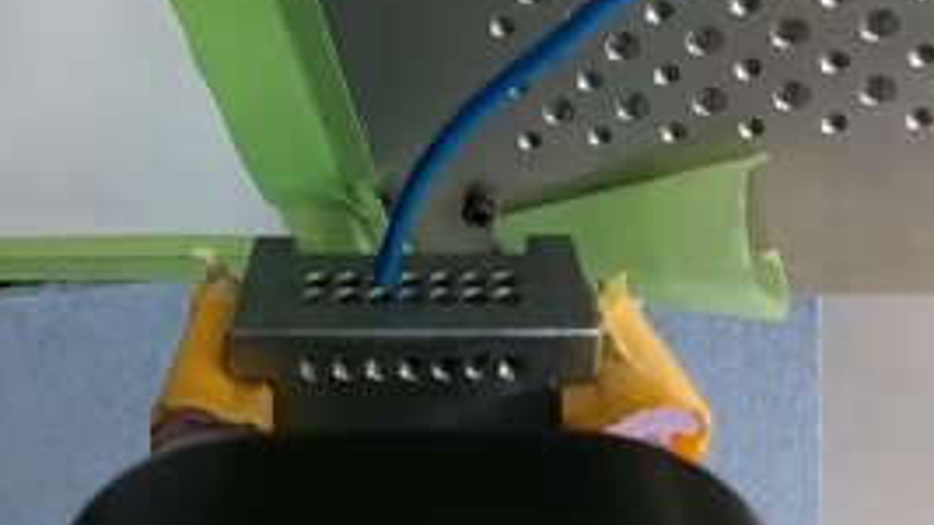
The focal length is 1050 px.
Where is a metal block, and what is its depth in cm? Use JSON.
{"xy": [453, 348], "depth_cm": 11.5}
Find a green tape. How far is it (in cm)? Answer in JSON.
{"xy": [659, 229], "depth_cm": 30.8}
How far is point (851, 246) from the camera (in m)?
0.31
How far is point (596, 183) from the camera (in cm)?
31.3
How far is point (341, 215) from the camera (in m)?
0.35
